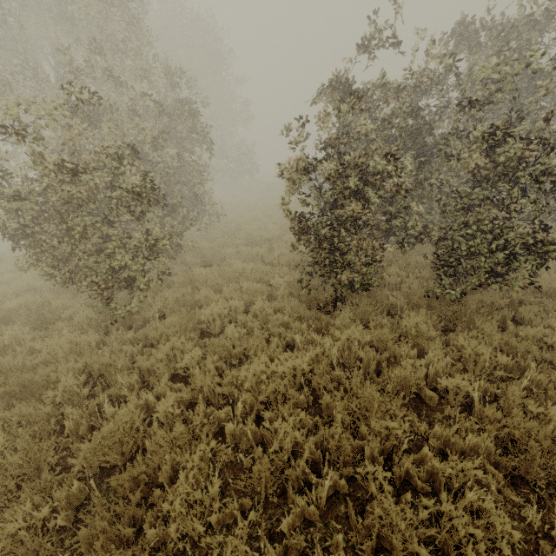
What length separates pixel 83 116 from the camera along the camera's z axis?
6293 mm

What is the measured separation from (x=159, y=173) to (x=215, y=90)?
2145cm

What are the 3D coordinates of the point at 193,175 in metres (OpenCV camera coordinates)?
(-3.28, -3.95, 10.76)

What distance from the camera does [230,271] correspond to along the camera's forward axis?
7.88m

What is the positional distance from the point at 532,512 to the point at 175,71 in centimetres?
1376

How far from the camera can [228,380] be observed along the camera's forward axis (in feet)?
13.8

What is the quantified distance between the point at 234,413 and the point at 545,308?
632cm

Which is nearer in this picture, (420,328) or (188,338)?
(420,328)

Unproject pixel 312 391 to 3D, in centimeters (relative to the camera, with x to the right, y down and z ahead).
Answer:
(54, 178, 438)

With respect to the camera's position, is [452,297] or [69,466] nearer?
[69,466]

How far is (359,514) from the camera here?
283cm

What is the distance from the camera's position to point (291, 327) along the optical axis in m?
5.64

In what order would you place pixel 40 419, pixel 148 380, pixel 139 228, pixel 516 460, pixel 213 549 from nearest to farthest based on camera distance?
pixel 213 549
pixel 516 460
pixel 40 419
pixel 148 380
pixel 139 228

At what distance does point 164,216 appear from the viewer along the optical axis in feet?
29.2

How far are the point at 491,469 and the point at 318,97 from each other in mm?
7528

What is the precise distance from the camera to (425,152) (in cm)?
699

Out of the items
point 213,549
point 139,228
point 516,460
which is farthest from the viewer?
point 139,228

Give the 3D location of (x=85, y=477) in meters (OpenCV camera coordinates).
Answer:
(-2.34, 2.42, 3.38)

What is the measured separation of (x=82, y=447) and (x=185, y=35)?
27803mm

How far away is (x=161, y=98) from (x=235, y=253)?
22.7ft

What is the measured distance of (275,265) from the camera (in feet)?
30.8

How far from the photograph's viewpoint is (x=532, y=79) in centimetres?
693

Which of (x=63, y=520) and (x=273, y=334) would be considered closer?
(x=63, y=520)
